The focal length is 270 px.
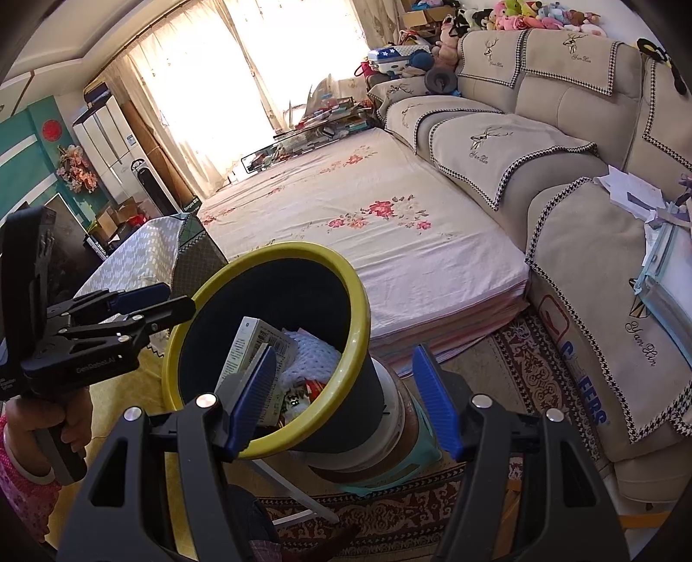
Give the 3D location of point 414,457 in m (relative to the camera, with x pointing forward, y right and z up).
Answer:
(0.424, 0.137, -0.339)

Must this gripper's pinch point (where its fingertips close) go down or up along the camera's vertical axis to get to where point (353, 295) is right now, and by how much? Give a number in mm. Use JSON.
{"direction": "up", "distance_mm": 27}

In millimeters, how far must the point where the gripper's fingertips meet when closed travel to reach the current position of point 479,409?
74

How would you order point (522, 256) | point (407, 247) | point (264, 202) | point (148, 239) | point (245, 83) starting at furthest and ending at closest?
point (245, 83), point (264, 202), point (407, 247), point (522, 256), point (148, 239)

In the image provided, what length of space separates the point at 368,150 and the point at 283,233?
0.930m

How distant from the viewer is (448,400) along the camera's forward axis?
3.03 inches

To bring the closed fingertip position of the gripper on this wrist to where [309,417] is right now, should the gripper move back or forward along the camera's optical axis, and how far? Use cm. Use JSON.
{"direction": "forward", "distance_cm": 2.9}

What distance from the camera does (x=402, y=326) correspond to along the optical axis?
0.715 metres

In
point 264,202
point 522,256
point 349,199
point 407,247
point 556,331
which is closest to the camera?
point 556,331

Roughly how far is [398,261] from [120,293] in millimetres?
814

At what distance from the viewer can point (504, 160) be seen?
65.3 cm

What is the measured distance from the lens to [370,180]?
136.6 centimetres

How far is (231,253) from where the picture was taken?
1.307 meters

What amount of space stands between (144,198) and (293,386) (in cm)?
258.8

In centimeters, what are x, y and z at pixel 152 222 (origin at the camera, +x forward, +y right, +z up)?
(41.9, -38.1, 12.1)

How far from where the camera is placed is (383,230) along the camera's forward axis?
102.7 cm

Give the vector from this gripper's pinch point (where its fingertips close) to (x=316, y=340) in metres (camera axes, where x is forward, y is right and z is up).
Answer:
(0.198, -0.035, -0.035)

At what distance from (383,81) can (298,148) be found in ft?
3.191

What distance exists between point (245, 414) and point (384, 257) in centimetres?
87.6

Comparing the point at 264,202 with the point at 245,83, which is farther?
the point at 245,83

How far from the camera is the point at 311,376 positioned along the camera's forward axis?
28.1 centimetres

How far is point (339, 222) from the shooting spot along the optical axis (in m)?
1.164

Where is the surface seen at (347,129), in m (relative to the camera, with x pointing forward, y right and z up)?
(2.068, 0.026, 1.352)

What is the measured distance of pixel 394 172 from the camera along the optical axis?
1347mm

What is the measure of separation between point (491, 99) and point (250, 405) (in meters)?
1.781

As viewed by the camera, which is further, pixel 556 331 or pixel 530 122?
pixel 530 122
